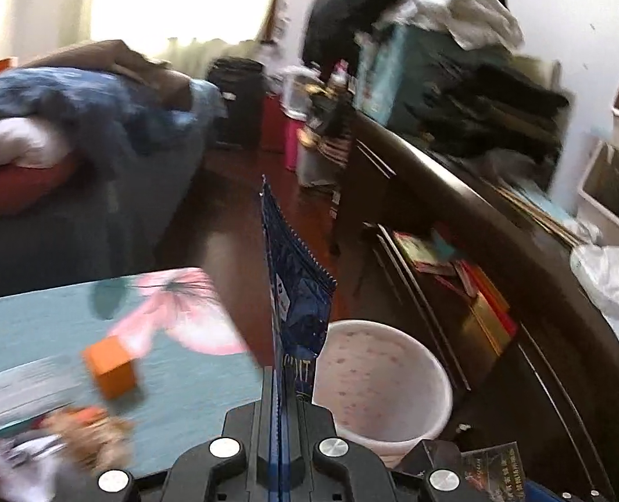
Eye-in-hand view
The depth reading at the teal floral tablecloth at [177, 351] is 11.9 in.
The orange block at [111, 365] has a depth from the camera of 9.1 in.
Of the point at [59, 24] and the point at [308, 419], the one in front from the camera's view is the point at [308, 419].
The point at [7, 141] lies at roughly 14.8 in from the camera.
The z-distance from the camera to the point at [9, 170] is 15.8 in.
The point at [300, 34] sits 100.6 in from the camera.
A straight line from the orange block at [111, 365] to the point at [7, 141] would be 16.7 in long.
